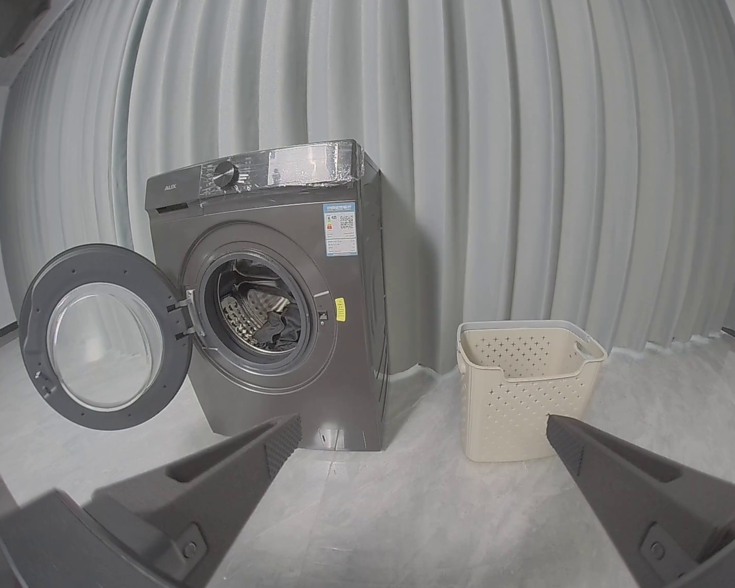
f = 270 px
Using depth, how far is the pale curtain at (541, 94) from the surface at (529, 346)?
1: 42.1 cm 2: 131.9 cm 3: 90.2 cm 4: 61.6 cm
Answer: 3
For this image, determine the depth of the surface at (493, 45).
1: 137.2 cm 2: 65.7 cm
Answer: 2
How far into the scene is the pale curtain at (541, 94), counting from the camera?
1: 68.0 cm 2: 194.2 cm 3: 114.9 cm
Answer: 1
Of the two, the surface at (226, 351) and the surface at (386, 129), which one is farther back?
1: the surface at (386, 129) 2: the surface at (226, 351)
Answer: 1
